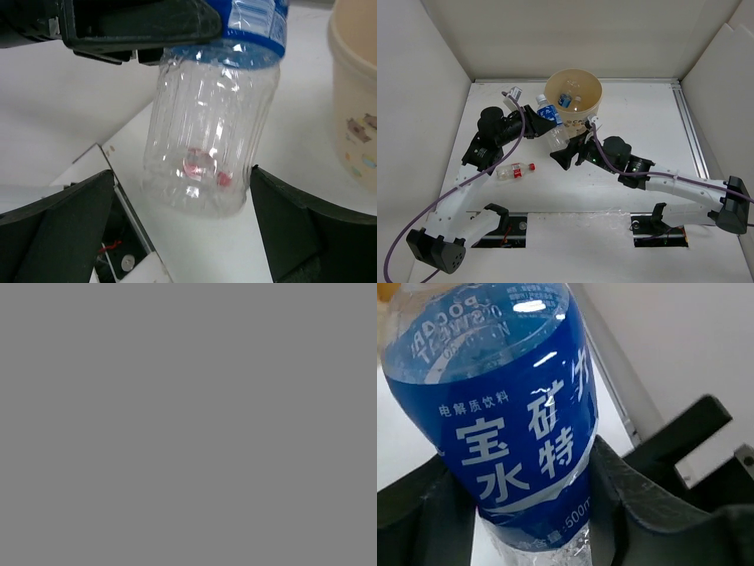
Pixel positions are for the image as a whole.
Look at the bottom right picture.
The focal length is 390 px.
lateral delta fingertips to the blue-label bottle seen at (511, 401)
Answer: Left 0.3 centimeters.
